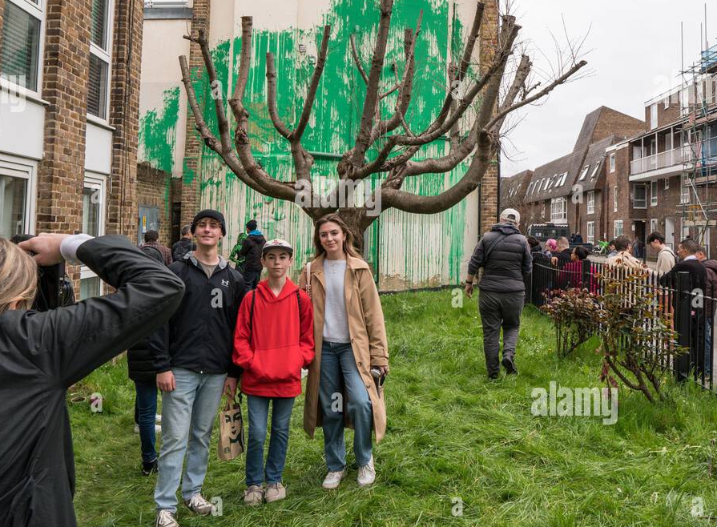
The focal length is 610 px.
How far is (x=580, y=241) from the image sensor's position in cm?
2615

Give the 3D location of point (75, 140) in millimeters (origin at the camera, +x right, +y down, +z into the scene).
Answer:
(-3496, -1521, 7406)

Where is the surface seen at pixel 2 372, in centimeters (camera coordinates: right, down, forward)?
(-92, 28, 157)

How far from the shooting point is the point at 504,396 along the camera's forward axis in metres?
6.72

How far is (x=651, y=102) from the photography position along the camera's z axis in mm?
44542

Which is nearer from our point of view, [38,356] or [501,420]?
[38,356]

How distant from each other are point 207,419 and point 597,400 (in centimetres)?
397

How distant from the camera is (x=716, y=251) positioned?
116ft

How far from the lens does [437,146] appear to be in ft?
50.3

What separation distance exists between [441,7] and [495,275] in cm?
1007

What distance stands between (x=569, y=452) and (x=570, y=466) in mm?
319

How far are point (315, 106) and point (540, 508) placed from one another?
1250cm

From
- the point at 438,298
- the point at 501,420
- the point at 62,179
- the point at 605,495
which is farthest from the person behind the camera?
the point at 438,298

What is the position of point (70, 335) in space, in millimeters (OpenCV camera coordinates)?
(-799, 197, 1686)

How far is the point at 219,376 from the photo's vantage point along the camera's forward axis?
4261 mm

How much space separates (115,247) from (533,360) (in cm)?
695

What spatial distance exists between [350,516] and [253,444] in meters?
0.84

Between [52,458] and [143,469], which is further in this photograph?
[143,469]

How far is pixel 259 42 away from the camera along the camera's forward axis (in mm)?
15080

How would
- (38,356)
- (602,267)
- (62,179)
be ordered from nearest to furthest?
1. (38,356)
2. (62,179)
3. (602,267)

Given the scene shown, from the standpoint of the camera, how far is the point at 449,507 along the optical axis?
13.8 ft

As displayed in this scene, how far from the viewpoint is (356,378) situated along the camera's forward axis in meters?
4.60

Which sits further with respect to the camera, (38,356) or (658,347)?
(658,347)
